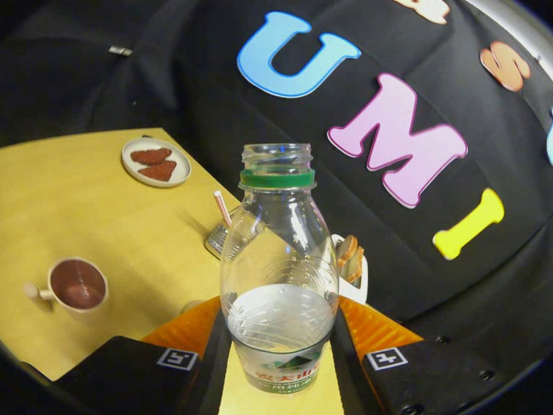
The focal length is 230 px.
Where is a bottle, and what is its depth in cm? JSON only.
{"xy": [279, 279], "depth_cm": 9.0}
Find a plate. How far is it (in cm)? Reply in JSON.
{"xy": [178, 179], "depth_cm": 59.4}
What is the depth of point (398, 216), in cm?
63.3
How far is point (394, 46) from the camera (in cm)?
47.6
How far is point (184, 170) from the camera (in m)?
0.632
